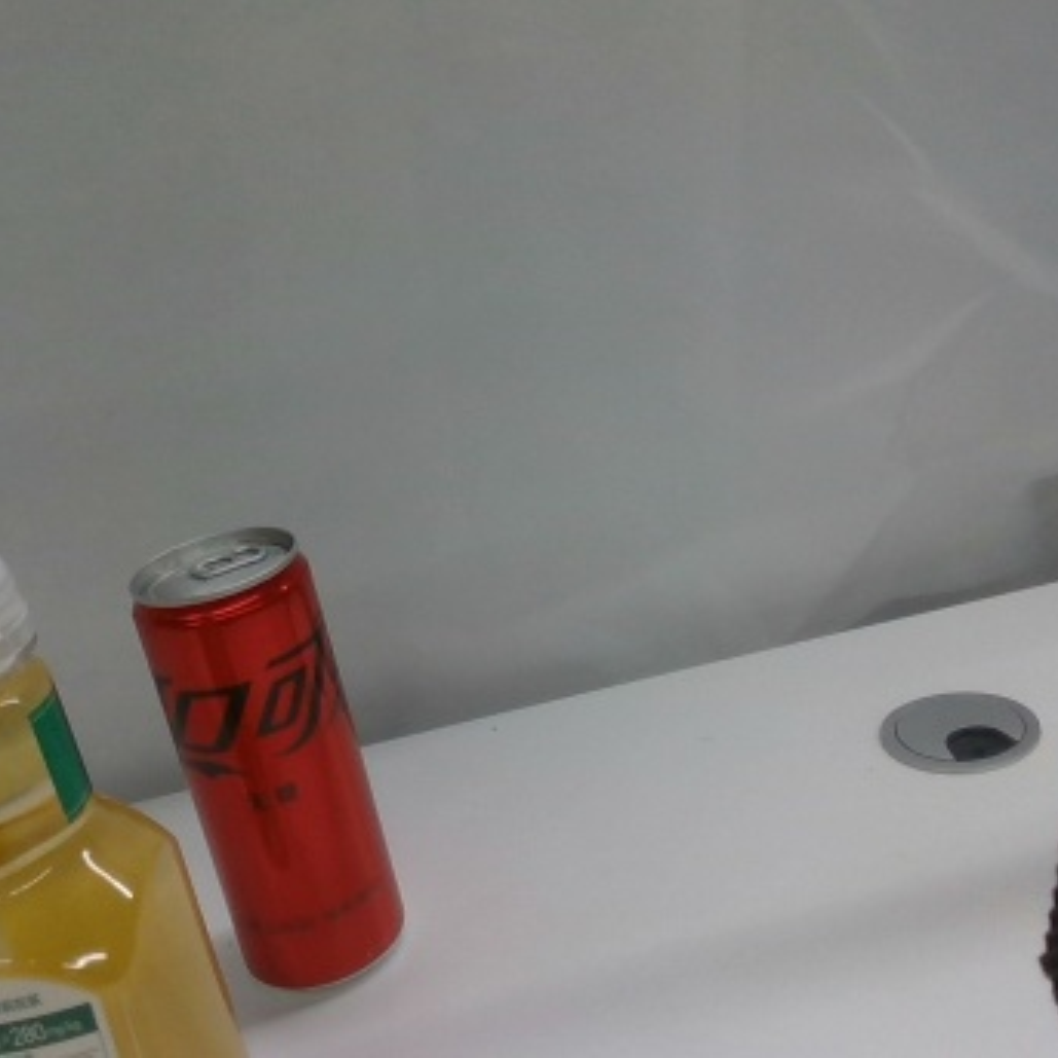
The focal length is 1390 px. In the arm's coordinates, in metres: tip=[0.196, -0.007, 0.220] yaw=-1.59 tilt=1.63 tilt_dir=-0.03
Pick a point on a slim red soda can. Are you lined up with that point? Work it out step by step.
Slim red soda can: at (272, 757)
Going straight down, the gripper lands: below the image
Offset right in the image ≈ -0.083 m
Offset up in the image ≈ 0.284 m
Image right, in the arm's axes = (cos(yaw), sin(yaw)) = (cos(-1.59), sin(-1.59)) = (-0.019, -1.000)
Image up, in the arm's axes = (-sin(yaw), cos(yaw)) = (1.000, -0.019)
Move = offset right × image right + offset up × image up = -0.083 × (-0.019, -1.000) + 0.284 × (1.000, -0.019) = (0.286, 0.078) m
Goal = tip + move = (0.196, -0.007) + (0.286, 0.078) = (0.482, 0.071) m
Length of the move = √(0.286² + 0.078²) = 0.296 m
Lined up (within 0.02 m)? 0.296 ≥ 0.02, so no
